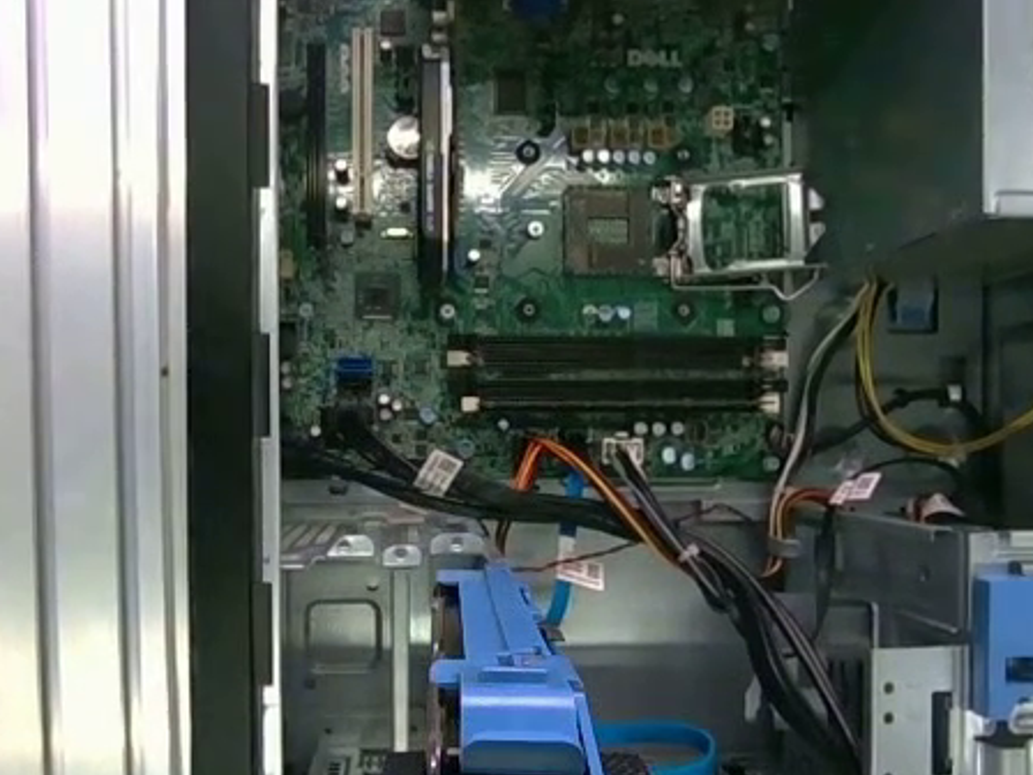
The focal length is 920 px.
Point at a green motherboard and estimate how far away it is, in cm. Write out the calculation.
Position in the image: (487, 289)
Edges: (527, 431), (536, 21)
Apparent size = √((536 − 527)² + (431 − 21)²) = 410 px
Actual size ≈ 19.6 cm
Depth = focal length × actual size / apparent size = 920 × 19.6 / 410 = 44.0 cm
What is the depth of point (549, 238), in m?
0.43
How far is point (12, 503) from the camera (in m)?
0.44
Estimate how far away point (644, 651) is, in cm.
45.7
